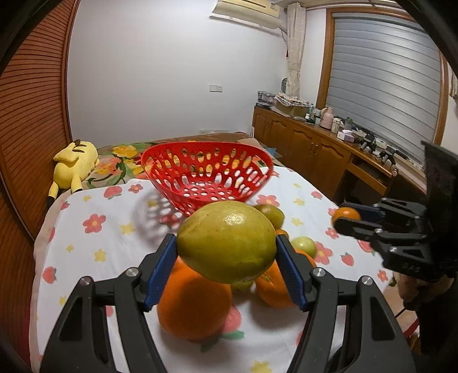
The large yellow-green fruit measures 64mm across.
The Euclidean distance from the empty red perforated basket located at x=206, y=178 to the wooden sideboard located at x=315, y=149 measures 1413mm.
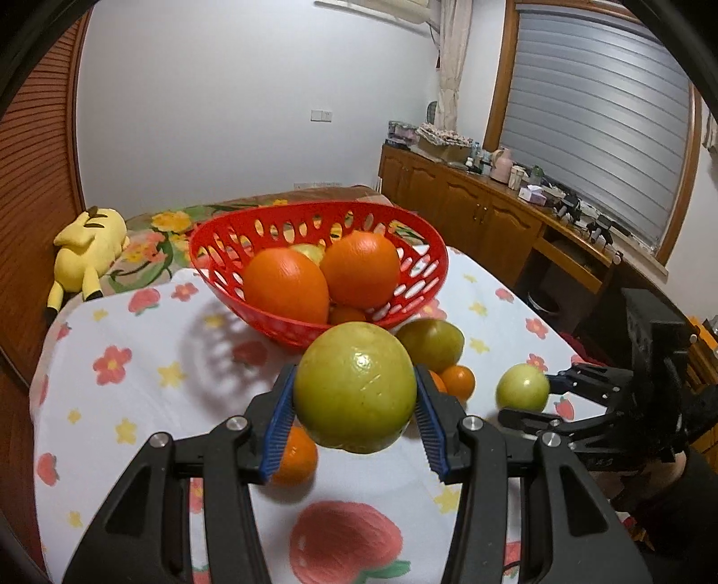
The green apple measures 46mm across.
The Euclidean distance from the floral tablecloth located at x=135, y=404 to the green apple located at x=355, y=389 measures 223mm.
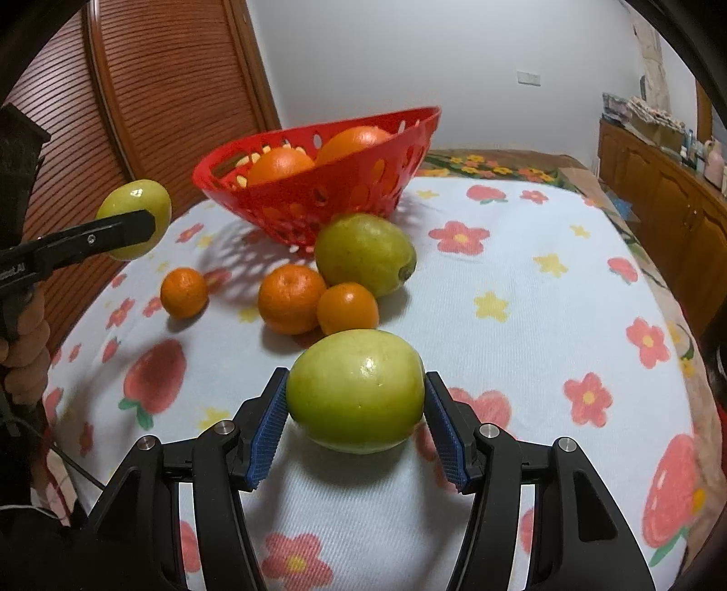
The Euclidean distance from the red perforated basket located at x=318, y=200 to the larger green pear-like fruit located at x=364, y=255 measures 55mm.
